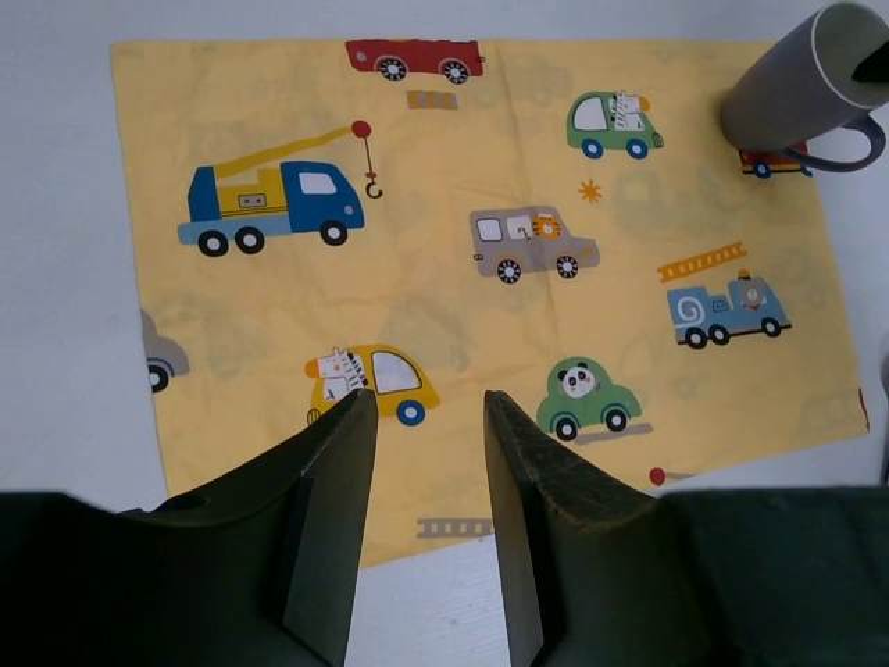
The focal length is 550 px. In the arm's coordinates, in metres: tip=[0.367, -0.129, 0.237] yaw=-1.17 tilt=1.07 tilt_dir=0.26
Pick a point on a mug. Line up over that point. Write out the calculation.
Mug: at (800, 93)
Where the gripper would land: (354, 418)
Error right in the image: about 0.310 m
Error up in the image: about 0.234 m
Image right, in the arm's axes = (cos(yaw), sin(yaw)) = (cos(-1.17), sin(-1.17)) = (0.390, -0.921)
Image up, in the arm's axes = (-sin(yaw), cos(yaw)) = (0.921, 0.390)
Move = error right * image right + error up * image up = 0.310 * (0.390, -0.921) + 0.234 * (0.921, 0.390) = (0.336, -0.194) m
New position = tip + move = (0.367, -0.129) + (0.336, -0.194) = (0.703, -0.323) m
Distance to move = sqrt(0.336^2 + (-0.194)^2) = 0.388 m
Already lined up (within 0.02 m)? 0.388 >= 0.02, so no
